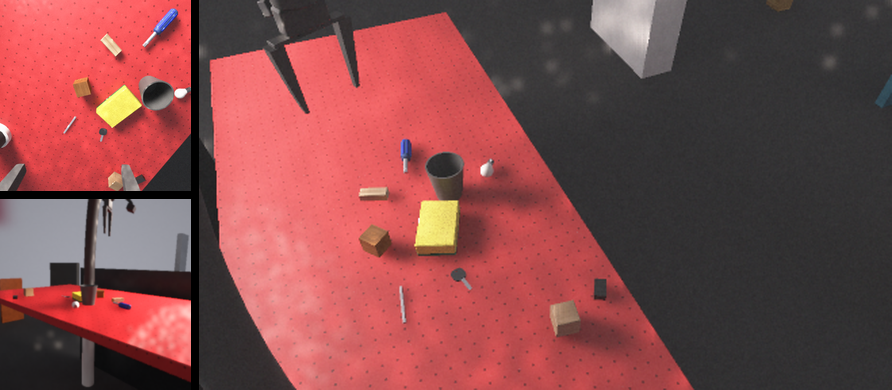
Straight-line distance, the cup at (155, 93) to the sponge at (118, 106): 109 millimeters.
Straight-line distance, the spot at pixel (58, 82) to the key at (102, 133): 213 millimeters.
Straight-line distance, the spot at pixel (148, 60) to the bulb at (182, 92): 128 millimeters.
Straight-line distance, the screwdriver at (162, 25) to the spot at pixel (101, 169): 502 millimeters.
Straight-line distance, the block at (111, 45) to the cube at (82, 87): 127 millimeters.
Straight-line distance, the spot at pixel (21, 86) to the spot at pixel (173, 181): 1835 millimeters.
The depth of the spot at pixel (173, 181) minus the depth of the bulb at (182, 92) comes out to 1196 millimeters.
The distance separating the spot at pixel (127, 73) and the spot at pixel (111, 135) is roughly 213 millimeters.
